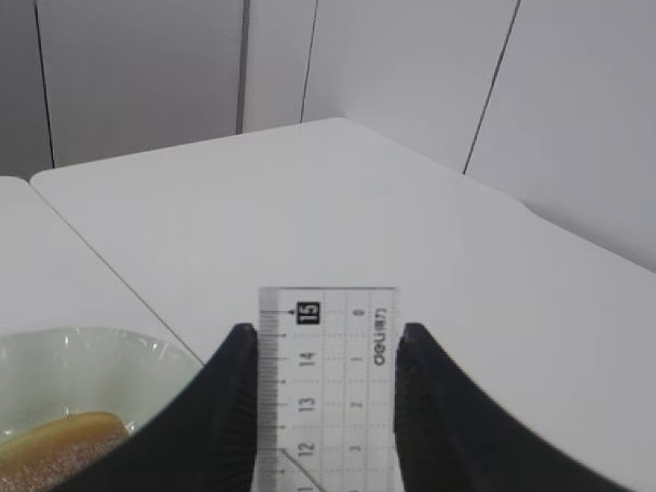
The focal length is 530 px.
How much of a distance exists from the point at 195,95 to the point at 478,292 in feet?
2.873

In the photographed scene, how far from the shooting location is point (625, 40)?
68.4cm

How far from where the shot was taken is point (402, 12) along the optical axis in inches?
35.35

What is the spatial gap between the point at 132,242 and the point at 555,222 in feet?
2.045

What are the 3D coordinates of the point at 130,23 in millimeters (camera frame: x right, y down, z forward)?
(-399, -450, 1063)

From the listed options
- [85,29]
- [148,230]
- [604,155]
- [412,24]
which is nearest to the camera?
[148,230]

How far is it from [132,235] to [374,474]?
542 millimetres

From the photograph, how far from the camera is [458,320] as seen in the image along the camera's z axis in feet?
1.864

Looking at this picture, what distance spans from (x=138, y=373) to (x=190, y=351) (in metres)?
0.077

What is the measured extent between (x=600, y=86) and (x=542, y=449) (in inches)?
30.55

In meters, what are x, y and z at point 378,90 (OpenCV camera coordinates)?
(0.095, -0.295, 0.992)

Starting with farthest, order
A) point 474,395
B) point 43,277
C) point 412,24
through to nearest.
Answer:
point 412,24 → point 43,277 → point 474,395

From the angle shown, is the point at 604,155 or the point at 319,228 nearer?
the point at 319,228

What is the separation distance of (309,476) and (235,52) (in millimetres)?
1223

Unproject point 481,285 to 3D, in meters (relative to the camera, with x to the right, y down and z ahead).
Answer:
(0.183, 0.047, 0.634)

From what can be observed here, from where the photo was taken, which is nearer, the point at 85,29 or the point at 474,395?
the point at 474,395

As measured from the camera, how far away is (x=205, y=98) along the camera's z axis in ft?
4.081

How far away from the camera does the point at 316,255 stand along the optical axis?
0.631 meters

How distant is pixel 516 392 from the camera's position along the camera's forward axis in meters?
0.493

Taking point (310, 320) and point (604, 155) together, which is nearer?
point (310, 320)

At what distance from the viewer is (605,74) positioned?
0.713m

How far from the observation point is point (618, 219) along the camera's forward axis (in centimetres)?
76.4

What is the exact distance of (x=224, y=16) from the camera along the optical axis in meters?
1.154
